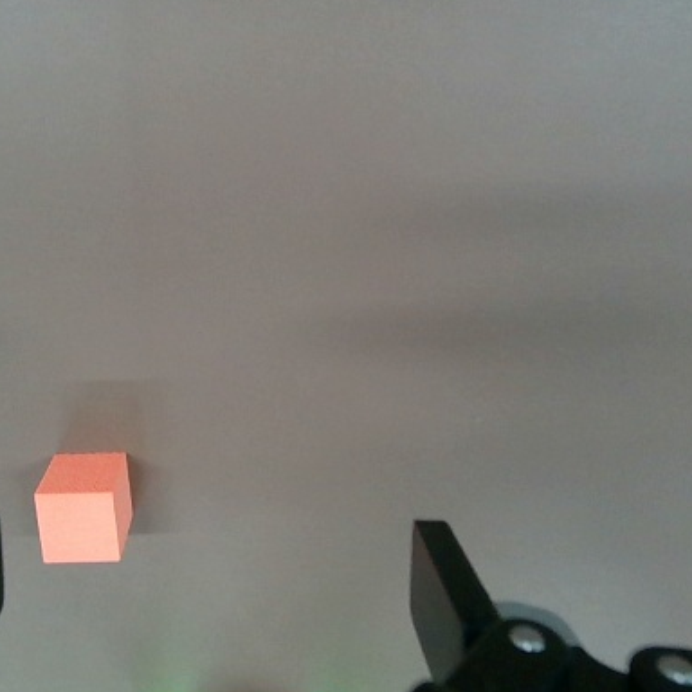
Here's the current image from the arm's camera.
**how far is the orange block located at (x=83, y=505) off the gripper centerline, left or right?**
Roughly 11.9 centimetres left.

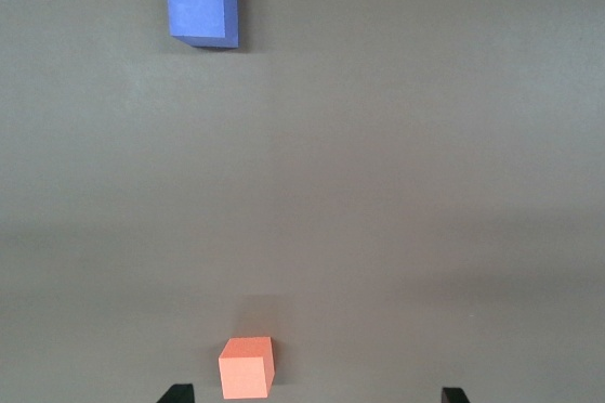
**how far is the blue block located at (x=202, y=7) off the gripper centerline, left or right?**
Roughly 14.2 centimetres left.

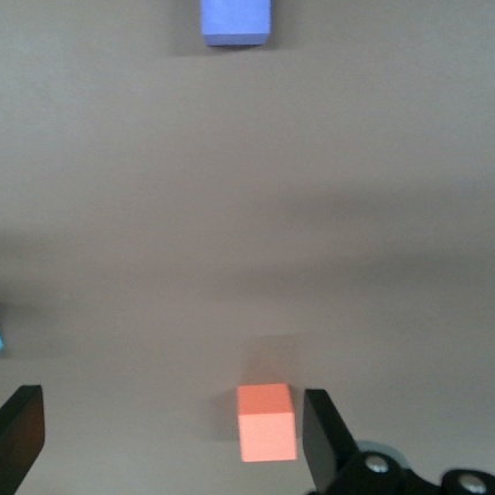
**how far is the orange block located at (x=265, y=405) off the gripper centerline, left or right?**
Roughly 8.2 centimetres right.

